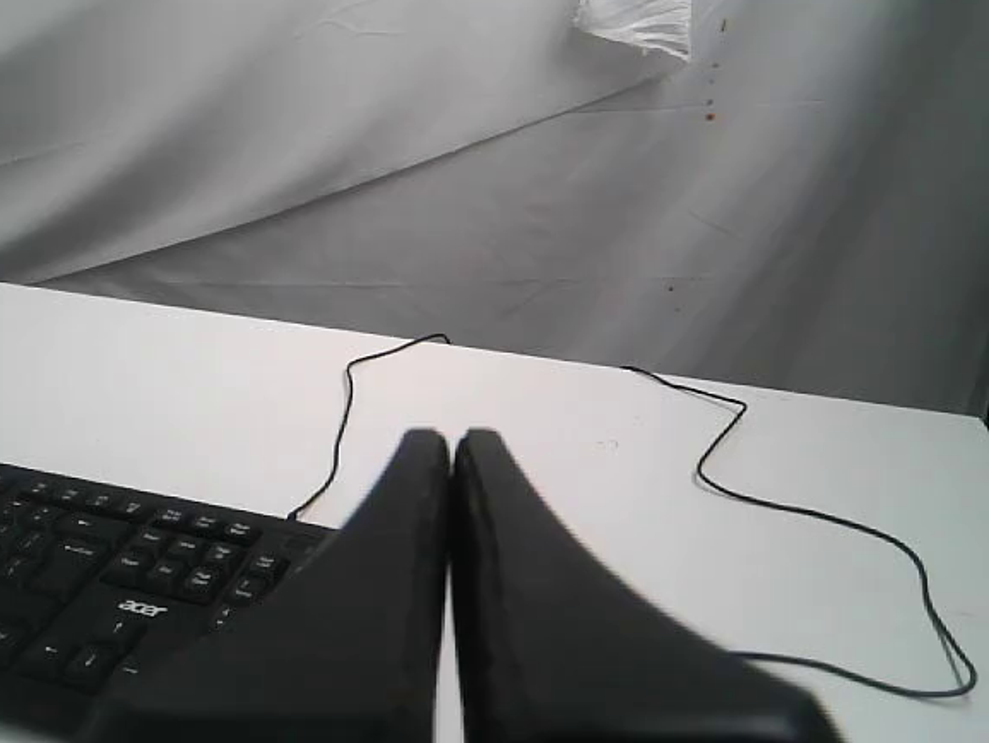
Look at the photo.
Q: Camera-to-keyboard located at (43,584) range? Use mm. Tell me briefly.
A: About 394 mm.
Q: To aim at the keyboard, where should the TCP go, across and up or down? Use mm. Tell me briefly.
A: About 182 mm left and 188 mm down.
